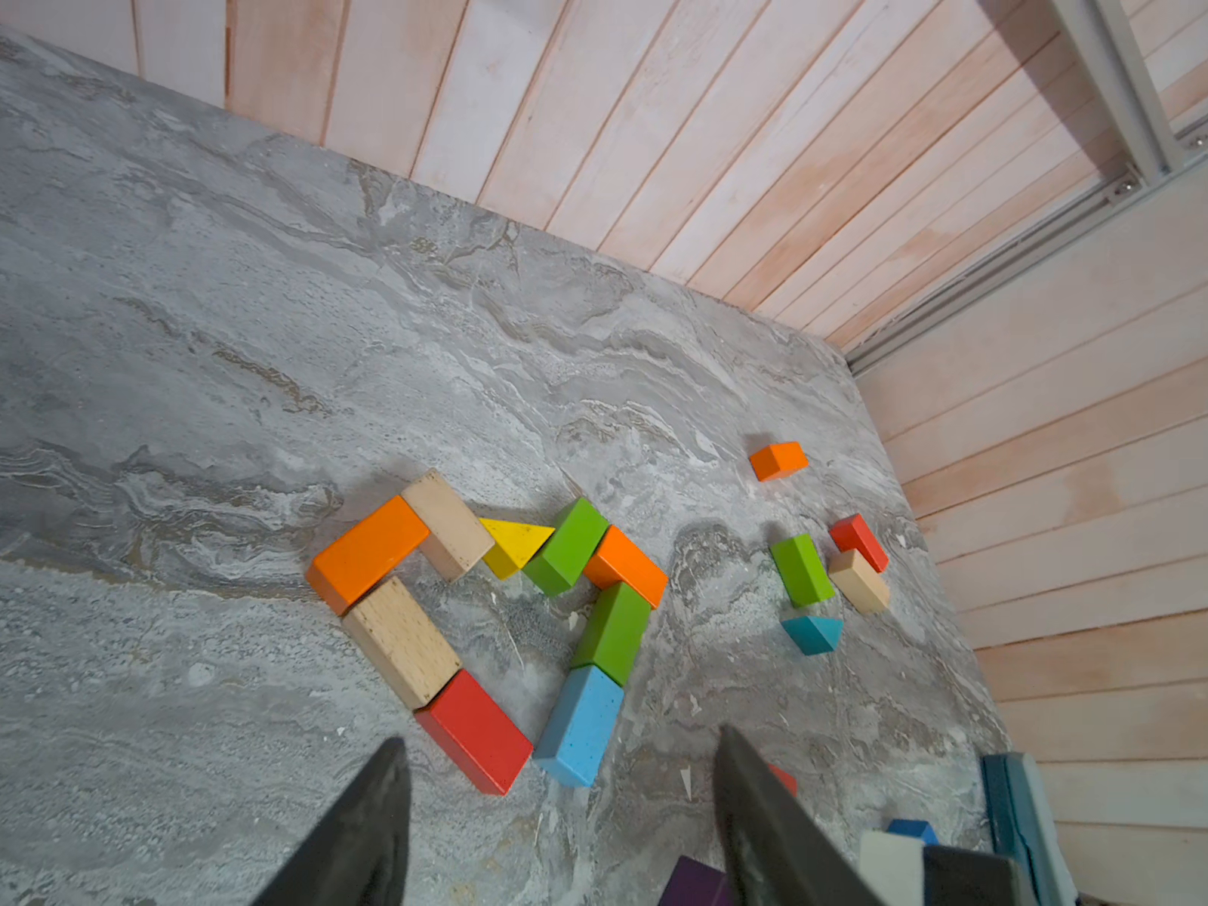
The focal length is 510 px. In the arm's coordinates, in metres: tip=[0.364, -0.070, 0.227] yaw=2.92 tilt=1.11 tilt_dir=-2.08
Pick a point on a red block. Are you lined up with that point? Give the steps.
Red block: at (482, 741)
Going straight down, the gripper lands at: (346, 782)
Offset right in the picture ≈ 0.059 m
Offset up in the picture ≈ 0.019 m
Picture right, in the arm's axes = (cos(yaw), sin(yaw)) = (cos(2.92), sin(2.92)) = (-0.976, 0.220)
Picture up, in the arm's axes = (-sin(yaw), cos(yaw)) = (-0.220, -0.976)
Move = offset right × picture right + offset up × picture up = 0.059 × (-0.976, 0.220) + 0.019 × (-0.220, -0.976) = (-0.062, -0.006) m
New position = tip + move = (0.364, -0.070) + (-0.062, -0.006) = (0.302, -0.076) m
Distance to move = √((-0.062)² + (-0.006)²) = 0.062 m
Lined up (within 0.02 m)? 0.062 ≥ 0.02, so no
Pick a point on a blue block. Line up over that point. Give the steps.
Blue block: at (587, 706)
Going straight down, the gripper lands at: (346, 782)
Offset right in the picture ≈ 0.126 m
Offset up in the picture ≈ 0.039 m
Picture right, in the arm's axes = (cos(yaw), sin(yaw)) = (cos(2.92), sin(2.92)) = (-0.976, 0.220)
Picture up, in the arm's axes = (-sin(yaw), cos(yaw)) = (-0.220, -0.976)
Move = offset right × picture right + offset up × picture up = 0.126 × (-0.976, 0.220) + 0.039 × (-0.220, -0.976) = (-0.132, -0.010) m
New position = tip + move = (0.364, -0.070) + (-0.132, -0.010) = (0.232, -0.080) m
Distance to move = √((-0.132)² + (-0.010)²) = 0.132 m
Lined up to begin with (within 0.02 m)? 0.132 ≥ 0.02, so no
